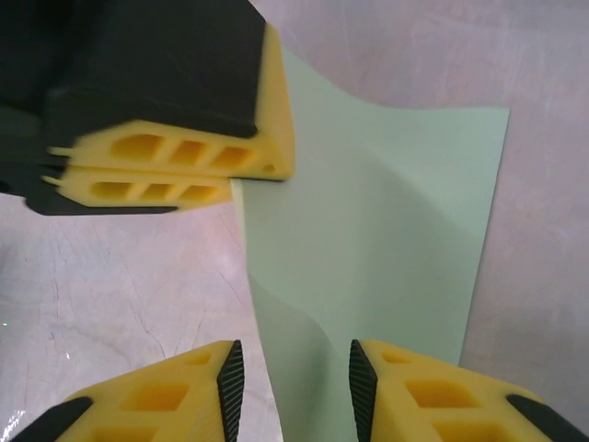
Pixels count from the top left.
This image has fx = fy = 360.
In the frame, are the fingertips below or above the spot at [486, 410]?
Above.
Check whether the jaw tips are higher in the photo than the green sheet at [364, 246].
No.
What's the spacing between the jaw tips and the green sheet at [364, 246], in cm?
5.6 cm.
